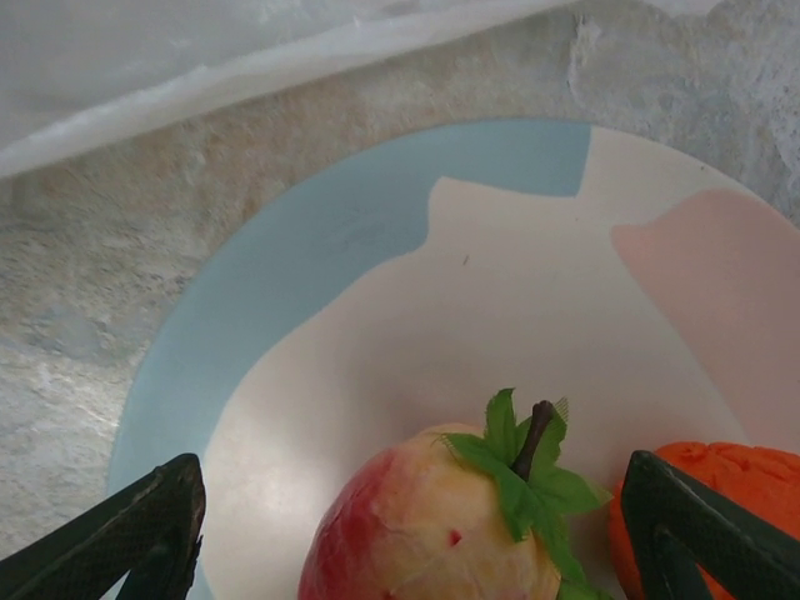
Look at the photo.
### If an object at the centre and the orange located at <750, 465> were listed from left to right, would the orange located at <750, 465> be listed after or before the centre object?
after

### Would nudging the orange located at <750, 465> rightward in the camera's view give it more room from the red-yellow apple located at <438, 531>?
yes

